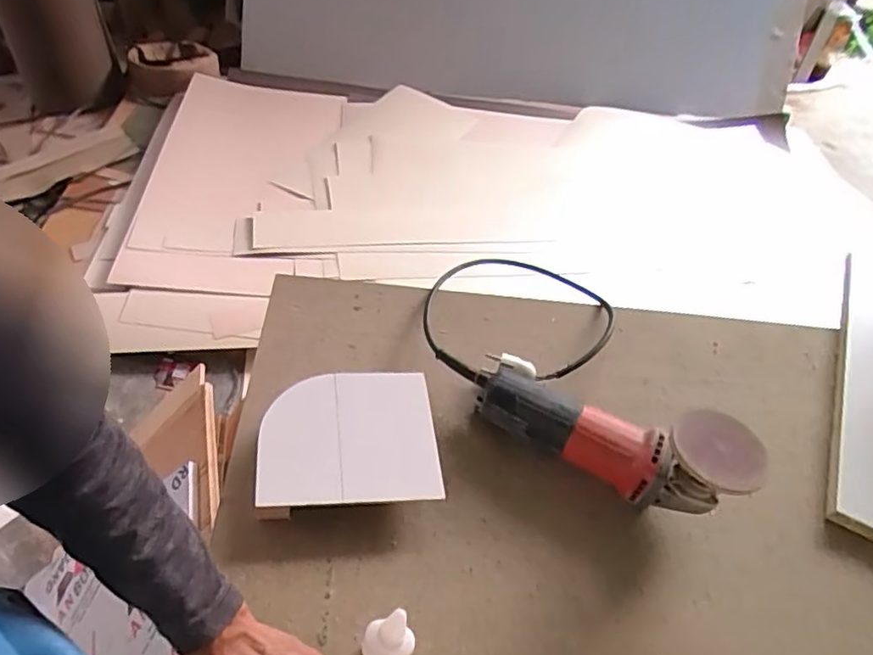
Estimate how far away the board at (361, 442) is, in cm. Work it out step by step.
Edge pixels: (256, 442), (437, 442)
Actual span ≈ 18.3 cm
Span in pixels = 437 − 256 = 181 px
Focal length ≈ 610 px
Depth = focal length × actual span / span in pixels = 610 × 18.3 / 181 = 61.7 cm
